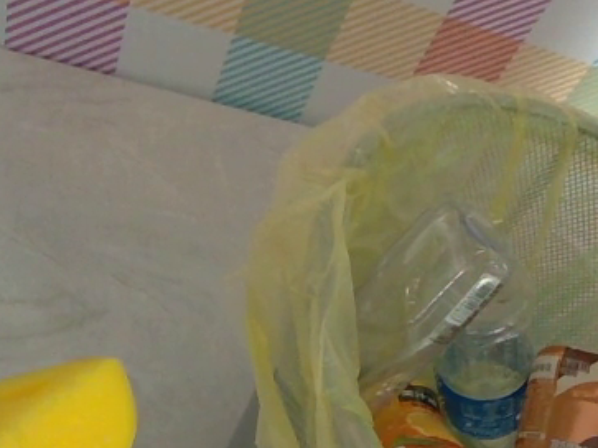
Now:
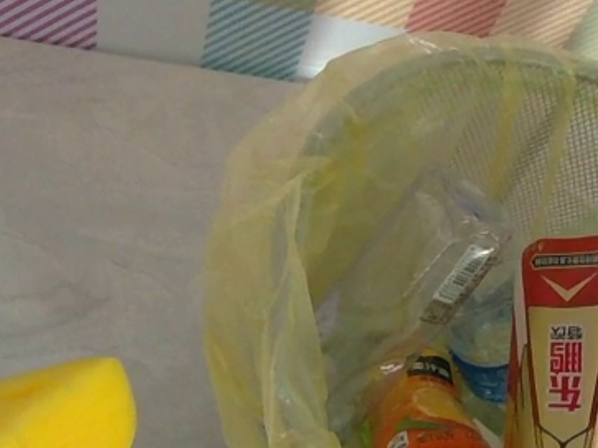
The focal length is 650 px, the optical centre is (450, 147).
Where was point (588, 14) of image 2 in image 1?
[581, 84]
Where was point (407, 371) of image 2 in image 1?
[398, 396]
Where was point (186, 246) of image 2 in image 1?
[185, 268]
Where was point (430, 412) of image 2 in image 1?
[426, 432]
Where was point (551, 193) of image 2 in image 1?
[545, 237]
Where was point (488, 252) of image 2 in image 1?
[498, 280]
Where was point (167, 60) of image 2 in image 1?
[180, 91]
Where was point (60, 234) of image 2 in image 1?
[64, 245]
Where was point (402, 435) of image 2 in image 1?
out of view
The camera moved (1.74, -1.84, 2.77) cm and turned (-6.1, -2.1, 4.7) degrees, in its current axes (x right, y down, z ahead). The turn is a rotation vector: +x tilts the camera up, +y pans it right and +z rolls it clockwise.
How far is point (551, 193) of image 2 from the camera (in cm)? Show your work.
In image 1: (545, 237)
Lens distortion: small
Without the rotation = (545, 237) rotated by (6.1, 2.1, -4.7) degrees = (573, 159)
Shift in y = 159 - 193 = -34 px
Pixels from centre = 159 - 147 = 12 px
Depth = (focal length × move down - pixels from centre × move ahead) / shift = (650 × (-1.84) - 12 × 2.77) / (-34) = (-1196 - 33.24) / (-34) = -1229.24 / (-34) = 36.2 cm
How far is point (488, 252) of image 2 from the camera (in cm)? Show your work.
In image 1: (498, 280)
Lens distortion: small
Without the rotation = (498, 280) rotated by (6.1, 2.1, -4.7) degrees = (529, 204)
Shift in y = 204 - 252 = -48 px
Pixels from centre = 204 - 147 = 57 px
Depth = (focal length × move down - pixels from centre × move ahead) / shift = (650 × (-1.84) - 57 × 2.77) / (-48) = (-1196 - 157.89) / (-48) = -1353.89 / (-48) = 28.2 cm
